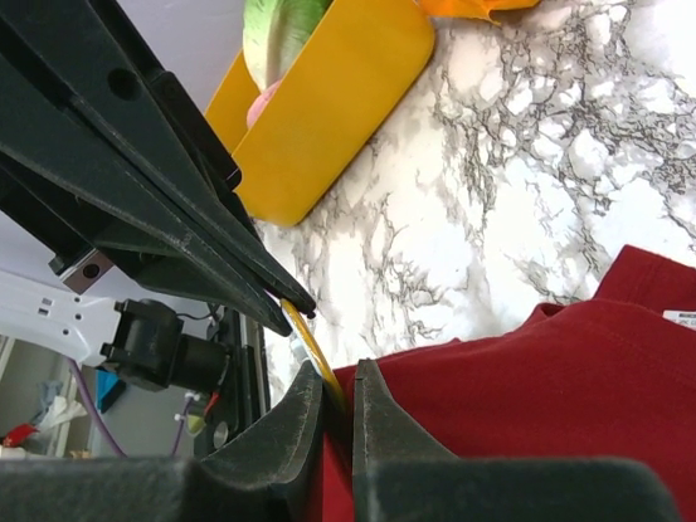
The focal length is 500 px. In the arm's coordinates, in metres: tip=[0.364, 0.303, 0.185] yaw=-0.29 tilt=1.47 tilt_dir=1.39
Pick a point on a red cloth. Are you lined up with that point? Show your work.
Red cloth: at (598, 376)
Where the gripper would land if lowered vertically: (592, 462)
Gap right in the image ≈ 0.034 m
Gap up in the image ≈ 0.020 m
Image right, in the arm's axes = (cos(yaw), sin(yaw)) = (cos(-0.29), sin(-0.29)) = (0.958, -0.286)
Image up, in the arm's axes = (-sin(yaw), cos(yaw)) = (0.286, 0.958)
Move = gap right × image right + gap up × image up = 0.034 × (0.958, -0.286) + 0.020 × (0.286, 0.958) = (0.038, 0.009) m
Target = tip + move = (0.364, 0.303) + (0.038, 0.009) = (0.402, 0.312) m
Distance to move = √(0.038² + 0.009²) = 0.039 m
Lined up (within 0.02 m)? 0.039 ≥ 0.02, so no
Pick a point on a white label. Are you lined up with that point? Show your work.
White label: at (694, 320)
Where the gripper would land if lowered vertically: (592, 462)
Gap right in the image ≈ 0.068 m
Gap up in the image ≈ 0.054 m
Image right, in the arm's axes = (cos(yaw), sin(yaw)) = (cos(-0.29), sin(-0.29)) = (0.958, -0.286)
Image up, in the arm's axes = (-sin(yaw), cos(yaw)) = (0.286, 0.958)
Move = gap right × image right + gap up × image up = 0.068 × (0.958, -0.286) + 0.054 × (0.286, 0.958) = (0.081, 0.032) m
Target = tip + move = (0.364, 0.303) + (0.081, 0.032) = (0.445, 0.335) m
Distance to move = √(0.081² + 0.032²) = 0.087 m
Lined up (within 0.02 m)? 0.087 ≥ 0.02, so no
